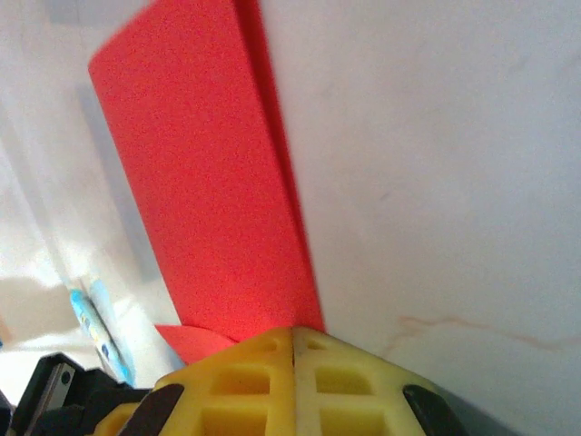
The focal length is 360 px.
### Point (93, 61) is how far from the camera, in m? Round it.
0.14 m.

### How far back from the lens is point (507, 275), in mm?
48 mm.

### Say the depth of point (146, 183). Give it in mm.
132 mm.

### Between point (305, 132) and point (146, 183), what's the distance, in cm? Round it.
8 cm.

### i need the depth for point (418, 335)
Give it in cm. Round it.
6 cm.

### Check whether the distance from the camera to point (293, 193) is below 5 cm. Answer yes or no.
No.

